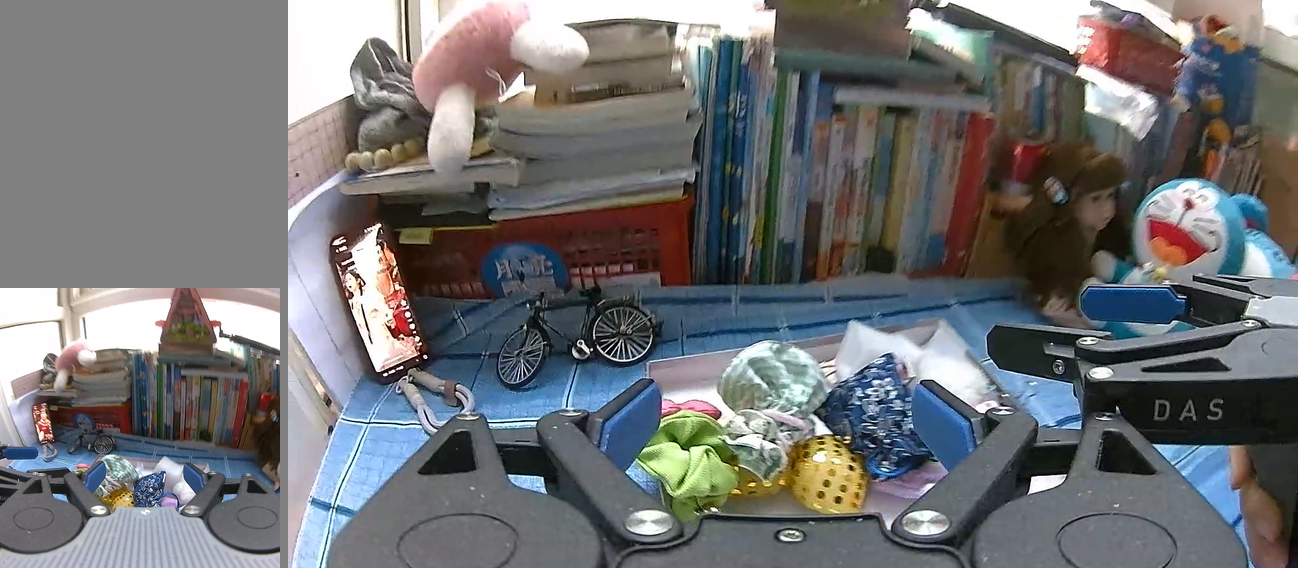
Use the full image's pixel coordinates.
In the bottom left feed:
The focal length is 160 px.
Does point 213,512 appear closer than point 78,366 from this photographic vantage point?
Yes

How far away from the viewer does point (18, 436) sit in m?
0.49

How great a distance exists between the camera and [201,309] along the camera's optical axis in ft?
1.23

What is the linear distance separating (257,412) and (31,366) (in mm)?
852

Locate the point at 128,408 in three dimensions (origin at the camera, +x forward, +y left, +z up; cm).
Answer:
(50.6, 3.5, 6.2)

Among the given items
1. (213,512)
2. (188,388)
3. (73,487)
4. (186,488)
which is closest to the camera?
(213,512)

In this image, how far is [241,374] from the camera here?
0.37 m

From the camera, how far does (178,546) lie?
0.122ft

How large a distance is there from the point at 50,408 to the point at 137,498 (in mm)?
483

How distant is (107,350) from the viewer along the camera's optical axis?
0.46m

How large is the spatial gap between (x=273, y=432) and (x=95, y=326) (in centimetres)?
83.6

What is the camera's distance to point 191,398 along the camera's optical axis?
47.3cm

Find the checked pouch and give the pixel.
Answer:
(118, 469)

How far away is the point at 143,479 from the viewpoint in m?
0.31

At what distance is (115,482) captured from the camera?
31.0 cm

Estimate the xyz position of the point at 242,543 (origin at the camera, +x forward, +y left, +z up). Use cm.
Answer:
(3.1, -3.0, -3.5)

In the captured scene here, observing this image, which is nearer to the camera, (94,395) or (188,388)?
(188,388)

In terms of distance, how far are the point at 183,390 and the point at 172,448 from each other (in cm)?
18.5
